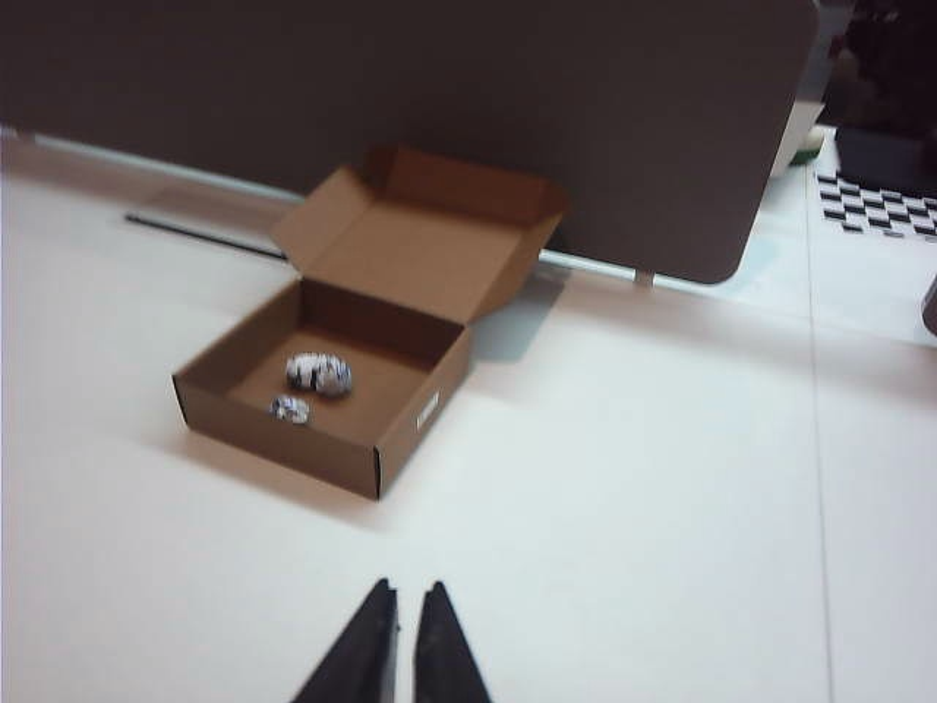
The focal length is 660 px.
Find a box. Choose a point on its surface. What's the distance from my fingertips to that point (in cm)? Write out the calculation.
Where the fingertips would meet: pixel (414, 608), depth ≈ 9.6 cm
Box: pixel (412, 428), depth ≈ 58.2 cm
Forward = object depth - fingertip depth = 58.2 - 9.6 = 48.6 cm
Right of the fingertips ≈ -4.8 cm
Down from the fingertips ≈ 3.2 cm
Total distance = √(forward² + right² + down²) = √(48.6² + (-4.8)² + 3.2²) = 48.9 cm
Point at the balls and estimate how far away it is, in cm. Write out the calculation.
Location: (290, 409)
Opposite edges: (271, 403), (309, 414)
Size in pixels = √((309 - 271)² + (414 - 403)²) = 40 px
Physical size ≈ 3.5 cm
Depth = focal length × physical size / size in pixels = 660 × 3.5 / 40 = 57.8 cm
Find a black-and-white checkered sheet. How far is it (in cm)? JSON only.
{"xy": [879, 205], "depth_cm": 107.2}
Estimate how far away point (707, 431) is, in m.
0.648
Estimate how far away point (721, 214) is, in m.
0.762
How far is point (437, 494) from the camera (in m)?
0.570
